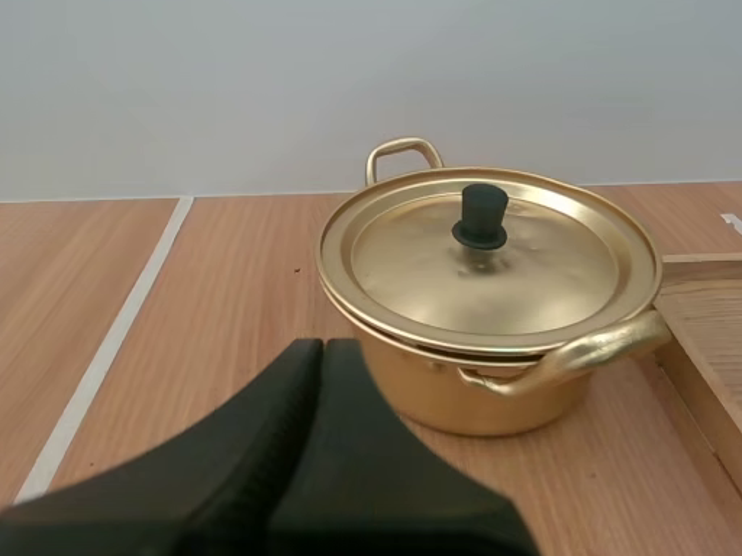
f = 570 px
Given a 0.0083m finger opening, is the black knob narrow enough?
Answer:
nope
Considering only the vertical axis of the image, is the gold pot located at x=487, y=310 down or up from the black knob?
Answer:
down
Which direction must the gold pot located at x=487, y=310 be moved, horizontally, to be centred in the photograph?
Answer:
left
